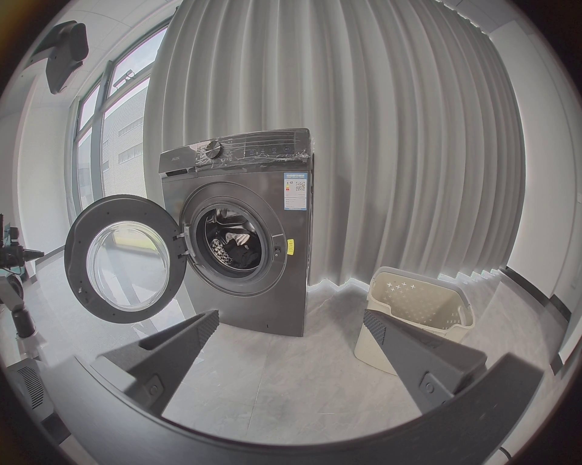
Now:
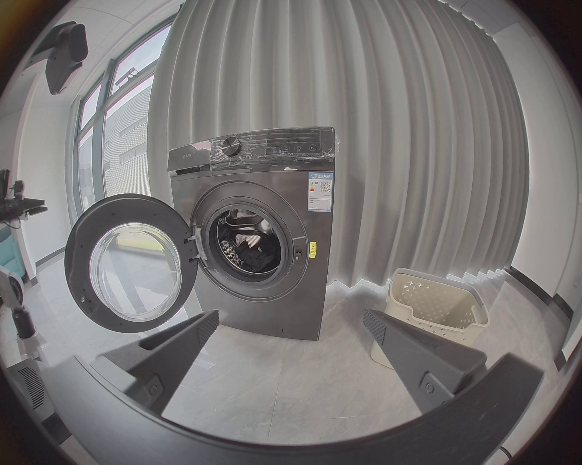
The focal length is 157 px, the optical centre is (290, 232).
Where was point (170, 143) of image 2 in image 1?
[164, 144]
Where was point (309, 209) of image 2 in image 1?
[285, 207]
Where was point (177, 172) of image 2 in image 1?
[167, 173]
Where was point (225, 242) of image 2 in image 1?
[215, 241]
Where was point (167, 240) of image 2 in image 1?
[157, 237]
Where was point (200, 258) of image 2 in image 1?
[188, 254]
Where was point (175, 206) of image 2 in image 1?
[166, 205]
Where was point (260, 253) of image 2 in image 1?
[246, 250]
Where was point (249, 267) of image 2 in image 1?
[237, 264]
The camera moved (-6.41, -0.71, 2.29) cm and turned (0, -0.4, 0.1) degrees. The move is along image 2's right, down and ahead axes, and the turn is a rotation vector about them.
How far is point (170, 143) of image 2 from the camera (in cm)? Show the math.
Match in image 1: (164, 144)
Lens distortion: too large to triangulate
Depth: about 79.3 cm
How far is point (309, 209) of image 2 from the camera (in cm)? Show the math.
Match in image 1: (285, 207)
Lens distortion: small
Without the rotation = (285, 207) rotated by (0, 0.4, -0.1) degrees = (286, 207)
Parallax in x = 286 - 309 = -23 px
Pixels from centre = 286 - 290 = -4 px
Depth = (focal length * move right - pixels from centre * move ahead) / parallax = (157 * (-6.41) - (-4) * 2.29) / (-23) = (-1006.37 - (-9.16)) / (-23) = -997.21 / (-23) = 43.4 cm
